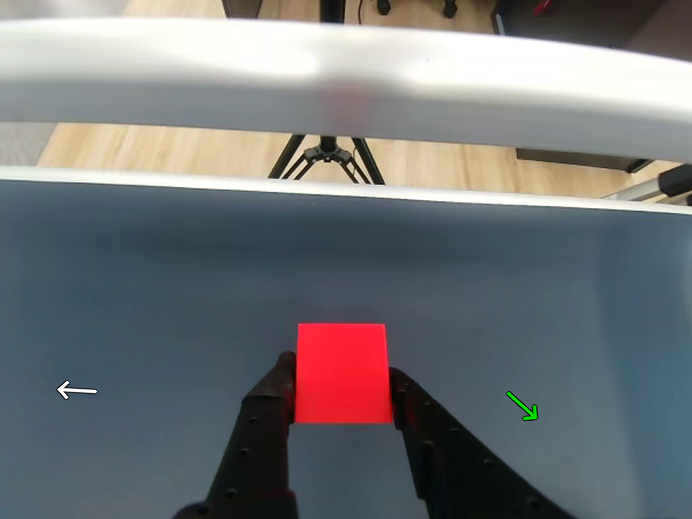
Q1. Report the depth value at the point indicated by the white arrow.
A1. Maybe 14.1 centimeters.

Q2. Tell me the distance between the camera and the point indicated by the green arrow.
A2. That's 16.5 centimeters.

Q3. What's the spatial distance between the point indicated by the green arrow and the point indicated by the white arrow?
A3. Best guess: 25.8 centimeters.

